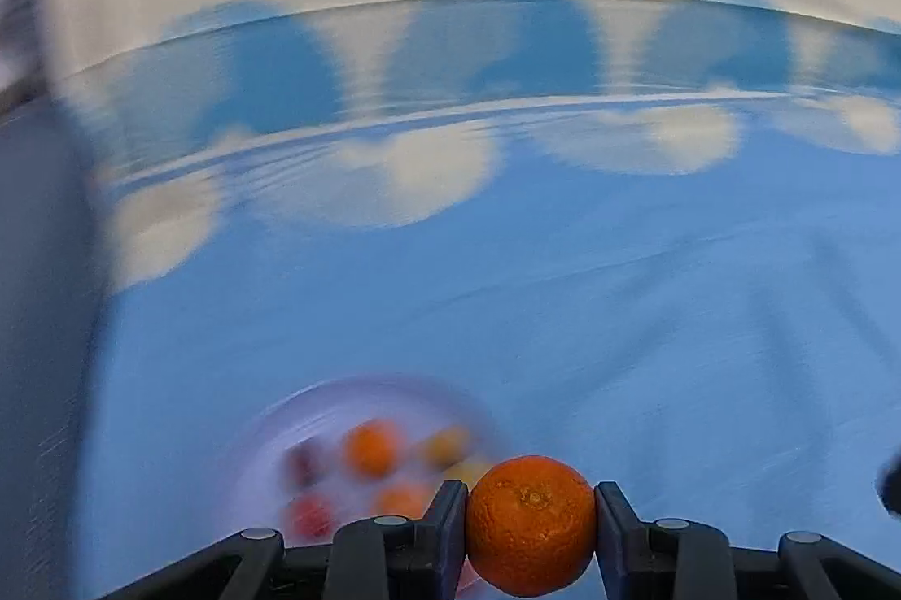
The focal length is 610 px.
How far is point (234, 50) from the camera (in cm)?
51.4
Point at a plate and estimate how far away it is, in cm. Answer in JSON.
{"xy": [323, 413], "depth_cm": 39.9}
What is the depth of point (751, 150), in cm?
65.0
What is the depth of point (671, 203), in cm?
57.8
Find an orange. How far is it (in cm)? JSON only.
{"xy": [531, 511], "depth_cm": 13.0}
